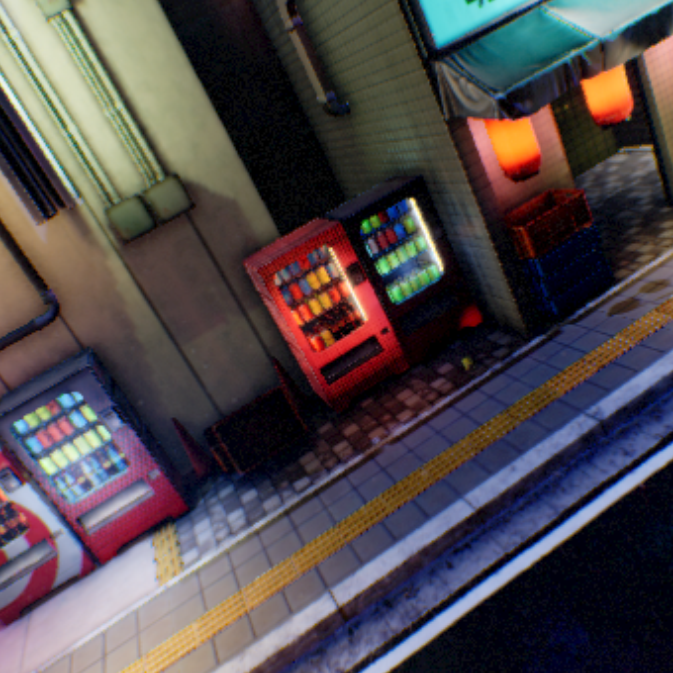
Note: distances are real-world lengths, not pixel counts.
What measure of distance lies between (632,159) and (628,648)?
31.0ft

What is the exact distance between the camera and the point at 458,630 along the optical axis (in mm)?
4625

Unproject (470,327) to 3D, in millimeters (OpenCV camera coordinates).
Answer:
(1744, -114, 8167)

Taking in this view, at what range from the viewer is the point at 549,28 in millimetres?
6272

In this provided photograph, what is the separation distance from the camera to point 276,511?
6641 millimetres

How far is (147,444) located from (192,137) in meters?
3.58

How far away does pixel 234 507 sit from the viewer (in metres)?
7.12

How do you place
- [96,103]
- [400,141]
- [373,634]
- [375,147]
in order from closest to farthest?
[373,634]
[96,103]
[400,141]
[375,147]

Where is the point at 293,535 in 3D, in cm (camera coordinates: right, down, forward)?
(-40, 193, 615)

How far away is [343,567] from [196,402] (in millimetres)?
3477

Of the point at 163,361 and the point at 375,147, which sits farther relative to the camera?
the point at 375,147

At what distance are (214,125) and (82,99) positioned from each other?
1.44 m

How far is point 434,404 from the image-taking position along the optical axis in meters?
7.07

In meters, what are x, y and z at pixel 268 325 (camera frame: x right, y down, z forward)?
(-0.87, -0.14, 8.24)

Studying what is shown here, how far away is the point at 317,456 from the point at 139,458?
1985 mm

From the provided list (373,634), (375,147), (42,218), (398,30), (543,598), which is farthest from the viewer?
(375,147)

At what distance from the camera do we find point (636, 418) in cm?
565

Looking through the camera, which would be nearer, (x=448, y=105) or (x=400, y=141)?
(x=448, y=105)

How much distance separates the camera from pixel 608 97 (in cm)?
705

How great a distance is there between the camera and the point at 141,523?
731cm

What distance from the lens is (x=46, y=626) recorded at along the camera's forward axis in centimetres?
676

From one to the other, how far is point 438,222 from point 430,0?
2.46 meters
